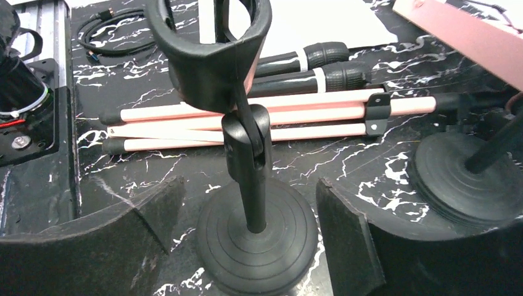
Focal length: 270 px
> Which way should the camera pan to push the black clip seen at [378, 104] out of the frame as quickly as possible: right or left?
left
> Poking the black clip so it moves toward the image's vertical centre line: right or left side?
right
